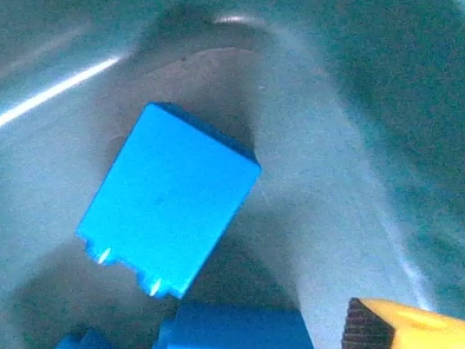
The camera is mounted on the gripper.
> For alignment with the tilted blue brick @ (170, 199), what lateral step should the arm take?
0.1 centimeters to the right
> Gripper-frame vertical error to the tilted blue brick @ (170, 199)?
1.1 centimeters up
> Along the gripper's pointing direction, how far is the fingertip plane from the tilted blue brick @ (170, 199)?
2.9 centimeters
